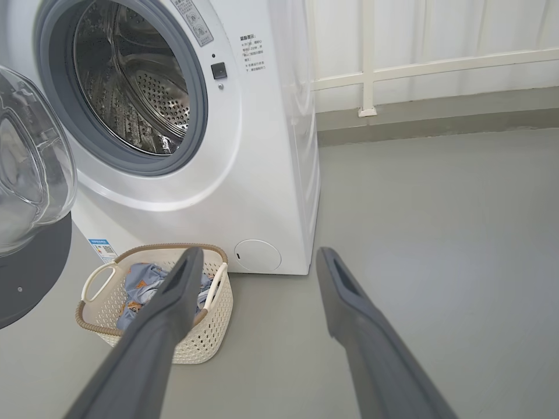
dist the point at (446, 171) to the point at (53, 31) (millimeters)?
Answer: 1050 millimeters
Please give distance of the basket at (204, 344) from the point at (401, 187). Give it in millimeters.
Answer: 716 millimeters
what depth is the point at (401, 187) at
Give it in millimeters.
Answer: 913 millimeters
